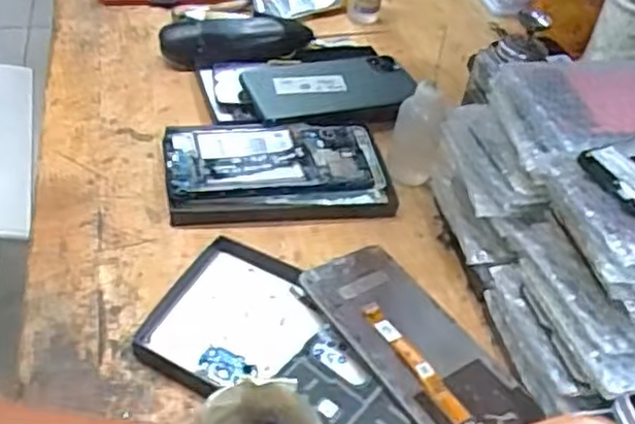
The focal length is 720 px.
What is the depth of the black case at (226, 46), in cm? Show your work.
Edges: (159, 50), (312, 30)
True size ≈ 14.7 cm
Size in pixels = √((312 - 159)² + (50 - 30)²) = 154 px
Distance from the camera = focal length × true size / size in pixels = 720 × 14.7 / 154 = 68.7 cm
